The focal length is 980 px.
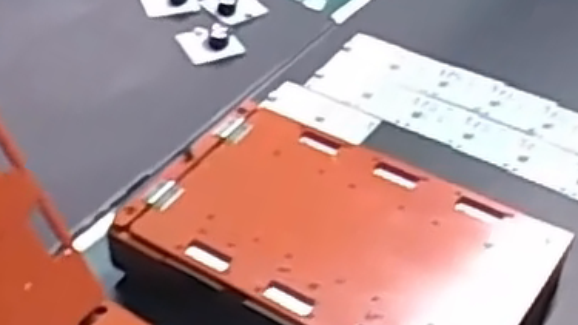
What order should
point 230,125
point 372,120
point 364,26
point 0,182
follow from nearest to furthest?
point 0,182, point 230,125, point 372,120, point 364,26

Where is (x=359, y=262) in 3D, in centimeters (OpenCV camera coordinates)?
(4.3, 6.2, 61.9)

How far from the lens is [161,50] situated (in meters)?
0.85

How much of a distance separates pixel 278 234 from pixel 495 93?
0.827 ft

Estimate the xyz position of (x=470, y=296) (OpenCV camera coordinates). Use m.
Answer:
(0.105, 0.079, 0.600)

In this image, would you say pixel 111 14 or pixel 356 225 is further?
pixel 111 14

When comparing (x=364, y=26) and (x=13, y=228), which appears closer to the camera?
(x=13, y=228)

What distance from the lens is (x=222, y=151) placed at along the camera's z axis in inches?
27.18

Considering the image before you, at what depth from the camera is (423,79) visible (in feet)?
2.65

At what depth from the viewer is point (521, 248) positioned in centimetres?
63.1

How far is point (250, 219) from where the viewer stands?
0.64 meters

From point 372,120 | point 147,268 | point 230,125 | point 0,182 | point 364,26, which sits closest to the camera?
point 0,182

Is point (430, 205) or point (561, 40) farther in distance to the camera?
point (561, 40)

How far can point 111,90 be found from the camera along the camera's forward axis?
0.84 metres

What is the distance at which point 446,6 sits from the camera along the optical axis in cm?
85.8

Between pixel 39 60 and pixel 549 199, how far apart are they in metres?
0.42

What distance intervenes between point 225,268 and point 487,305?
155mm

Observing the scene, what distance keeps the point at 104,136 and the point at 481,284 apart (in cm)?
36.4

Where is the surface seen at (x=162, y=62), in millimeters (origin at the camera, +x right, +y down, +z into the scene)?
(-109, -87, 842)

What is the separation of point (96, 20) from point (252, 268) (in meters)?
0.36

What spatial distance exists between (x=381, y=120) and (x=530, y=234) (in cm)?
17.4

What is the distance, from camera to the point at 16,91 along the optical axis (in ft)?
2.69

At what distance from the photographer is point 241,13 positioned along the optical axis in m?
0.88
